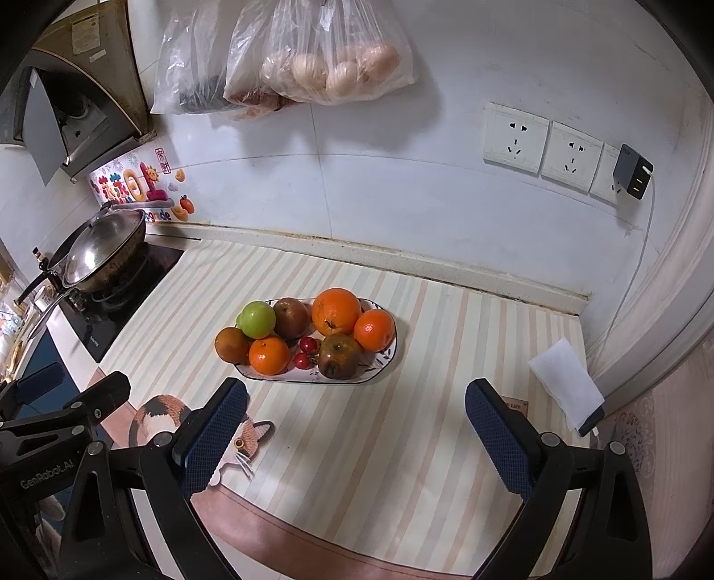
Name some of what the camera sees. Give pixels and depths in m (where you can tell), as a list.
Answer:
- white patterned plate (375, 368): 0.394 m
- lidded wok (104, 251)
- white paper (567, 383): 0.340 m
- charger (632, 171)

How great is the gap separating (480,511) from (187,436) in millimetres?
368

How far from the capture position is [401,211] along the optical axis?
0.453m

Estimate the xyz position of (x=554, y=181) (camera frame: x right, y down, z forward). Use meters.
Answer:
(0.292, -0.177, 0.296)

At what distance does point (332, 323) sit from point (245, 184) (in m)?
0.369

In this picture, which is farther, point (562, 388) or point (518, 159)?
point (562, 388)

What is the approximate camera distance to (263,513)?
27.5cm

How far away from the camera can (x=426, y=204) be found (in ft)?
1.387

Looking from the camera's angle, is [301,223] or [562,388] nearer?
[562,388]

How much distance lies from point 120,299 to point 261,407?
1.761ft

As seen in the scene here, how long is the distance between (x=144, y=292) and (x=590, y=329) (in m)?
1.058

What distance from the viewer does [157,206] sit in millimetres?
684

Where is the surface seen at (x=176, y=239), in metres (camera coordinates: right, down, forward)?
(-0.559, -0.198, 0.722)

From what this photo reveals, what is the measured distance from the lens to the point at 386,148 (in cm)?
37.3

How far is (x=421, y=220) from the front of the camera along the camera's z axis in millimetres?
453

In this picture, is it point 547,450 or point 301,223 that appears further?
point 301,223

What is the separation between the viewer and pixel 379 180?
0.420 metres

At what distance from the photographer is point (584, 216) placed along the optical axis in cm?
30.8
